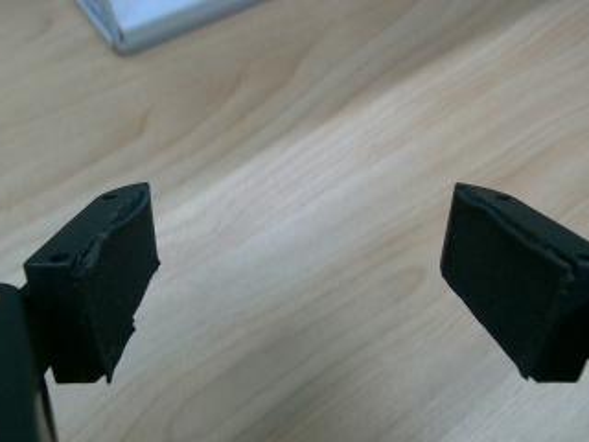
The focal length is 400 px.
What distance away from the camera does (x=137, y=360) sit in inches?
5.22

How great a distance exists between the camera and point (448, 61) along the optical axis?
0.712 ft

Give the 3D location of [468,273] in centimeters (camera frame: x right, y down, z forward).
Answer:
(4.1, 1.2, 9.6)

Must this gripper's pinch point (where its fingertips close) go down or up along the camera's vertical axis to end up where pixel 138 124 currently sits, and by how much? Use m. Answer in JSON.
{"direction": "up", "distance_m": 0.041}

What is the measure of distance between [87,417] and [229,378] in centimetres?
4.6

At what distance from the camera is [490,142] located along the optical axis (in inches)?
7.47

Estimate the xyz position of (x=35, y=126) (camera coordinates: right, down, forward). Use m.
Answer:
(-0.121, -0.045, 0.180)

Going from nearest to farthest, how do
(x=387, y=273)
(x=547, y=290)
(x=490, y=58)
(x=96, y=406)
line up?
(x=547, y=290) < (x=96, y=406) < (x=387, y=273) < (x=490, y=58)

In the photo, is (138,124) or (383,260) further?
(138,124)

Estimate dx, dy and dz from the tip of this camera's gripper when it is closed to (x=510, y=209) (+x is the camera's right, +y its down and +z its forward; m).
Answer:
(0.047, 0.002, -0.020)

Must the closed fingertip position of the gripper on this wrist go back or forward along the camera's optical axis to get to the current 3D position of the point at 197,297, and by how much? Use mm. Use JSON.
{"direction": "forward", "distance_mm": 37}

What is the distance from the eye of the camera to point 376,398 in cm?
13.2

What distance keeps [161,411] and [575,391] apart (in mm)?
135

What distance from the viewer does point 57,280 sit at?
0.066m

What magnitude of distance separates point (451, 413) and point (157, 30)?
0.215 metres

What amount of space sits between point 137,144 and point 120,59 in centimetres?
6.1

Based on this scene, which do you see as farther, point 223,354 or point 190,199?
point 190,199

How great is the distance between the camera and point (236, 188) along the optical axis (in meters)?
0.169

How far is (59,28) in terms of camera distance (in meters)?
0.216

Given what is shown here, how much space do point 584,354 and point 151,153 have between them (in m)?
0.163

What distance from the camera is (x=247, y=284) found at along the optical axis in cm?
14.8

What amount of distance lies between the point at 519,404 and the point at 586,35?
21.4 centimetres

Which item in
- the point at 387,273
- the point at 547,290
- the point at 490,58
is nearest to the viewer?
the point at 547,290

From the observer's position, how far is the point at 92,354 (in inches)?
2.85

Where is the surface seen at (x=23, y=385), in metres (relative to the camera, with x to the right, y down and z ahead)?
(-0.036, 0.022, 0.050)

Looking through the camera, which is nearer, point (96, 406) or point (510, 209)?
point (510, 209)

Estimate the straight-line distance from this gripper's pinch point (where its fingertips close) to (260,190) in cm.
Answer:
6.3
